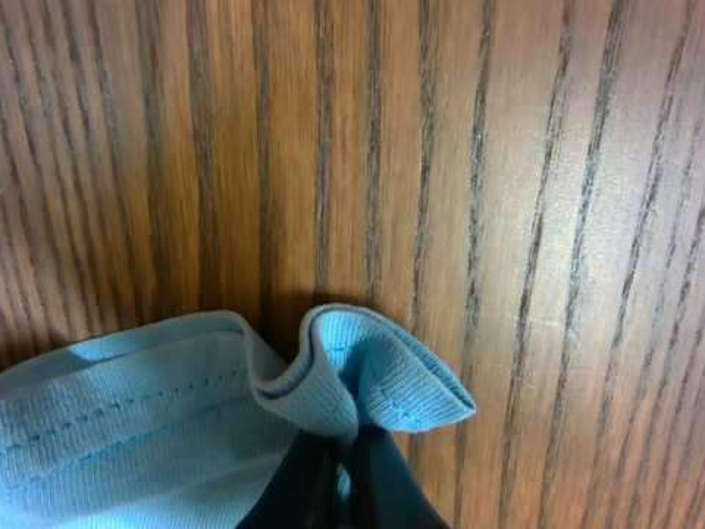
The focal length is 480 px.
1. what is distance of the point at (35, 340) to the camera
Measure in mm.
85mm
2. Looking at this photo, what's the depth of the point at (702, 60)? Measure in mm.
80mm
3. Checking: how far is the point at (35, 340) from the point at (503, 80)? Measure in mm.
94mm
